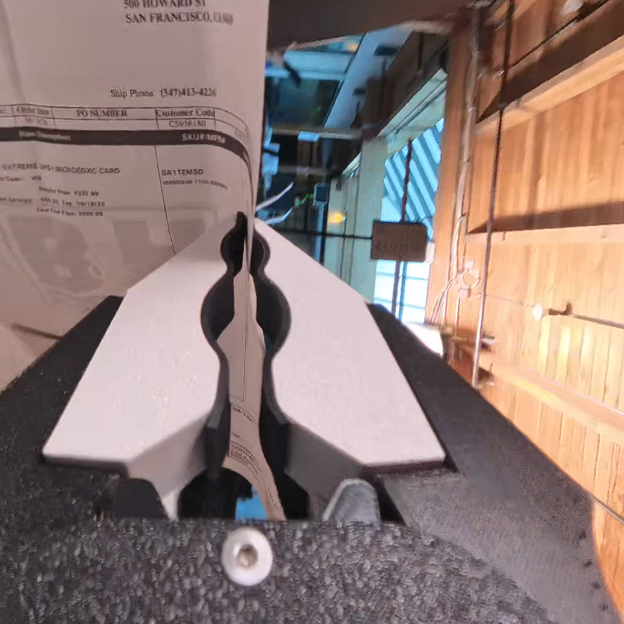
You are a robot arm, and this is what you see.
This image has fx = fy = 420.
Guess how far the printed paper sheet at (6, 38) is from the lens.
Answer:
Approximately 10.9cm.
Now find how far the printed paper sheet at (6, 38) is from the spot at (13, 262).
Answer:
Looks like 9.5cm.
What's the distance from my viewpoint to the spot at (139, 246)?
Answer:
Maybe 15.3cm.
Estimate the camera's range to the spot at (453, 181).
Answer:
About 469.2cm.
How far into the scene is the spot at (13, 262), counting from the camera?
Answer:
Roughly 17.0cm from the viewpoint.
From where the camera is, is the spot at (517, 228) the more distant one compared to the spot at (402, 426)?
Answer:
yes
Estimate how far the spot at (402, 426) lies from the spot at (139, 246) in the physical scene.
Answer:
About 12.1cm.
